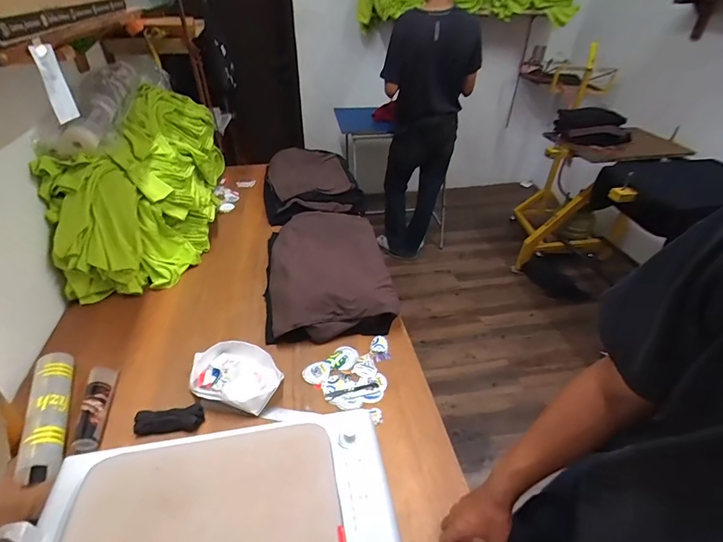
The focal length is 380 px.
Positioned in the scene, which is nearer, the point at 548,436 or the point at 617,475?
the point at 617,475

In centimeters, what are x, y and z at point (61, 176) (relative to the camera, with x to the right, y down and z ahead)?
(-79.6, -25.2, 101.1)

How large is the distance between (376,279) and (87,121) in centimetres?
90.8

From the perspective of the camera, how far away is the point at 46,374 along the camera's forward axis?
0.813 meters

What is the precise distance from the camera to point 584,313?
233.3cm

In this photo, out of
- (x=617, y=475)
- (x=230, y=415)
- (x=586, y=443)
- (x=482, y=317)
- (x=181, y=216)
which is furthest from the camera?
(x=482, y=317)

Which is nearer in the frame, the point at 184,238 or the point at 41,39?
the point at 41,39

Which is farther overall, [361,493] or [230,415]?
[230,415]

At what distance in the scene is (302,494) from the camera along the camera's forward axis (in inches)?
23.74

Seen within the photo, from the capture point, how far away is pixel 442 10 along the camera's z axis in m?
1.760

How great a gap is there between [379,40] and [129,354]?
2395mm

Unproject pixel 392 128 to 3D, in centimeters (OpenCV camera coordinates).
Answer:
(18.0, -83.6, 223.1)

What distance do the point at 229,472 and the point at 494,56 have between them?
2.739 meters

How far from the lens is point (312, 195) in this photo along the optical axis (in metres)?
1.436

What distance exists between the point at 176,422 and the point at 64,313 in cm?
53.5

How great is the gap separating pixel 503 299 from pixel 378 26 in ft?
6.087

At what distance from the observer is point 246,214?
4.919ft

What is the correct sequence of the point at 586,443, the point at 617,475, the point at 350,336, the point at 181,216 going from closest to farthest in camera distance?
the point at 617,475 < the point at 586,443 < the point at 350,336 < the point at 181,216

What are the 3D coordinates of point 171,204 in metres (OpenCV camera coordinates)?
(-0.564, -0.198, 1.132)

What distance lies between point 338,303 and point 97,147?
0.787m

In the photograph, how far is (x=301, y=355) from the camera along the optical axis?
37.24 inches

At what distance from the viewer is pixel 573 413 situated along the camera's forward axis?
0.451 meters

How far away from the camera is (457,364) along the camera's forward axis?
1.945 metres
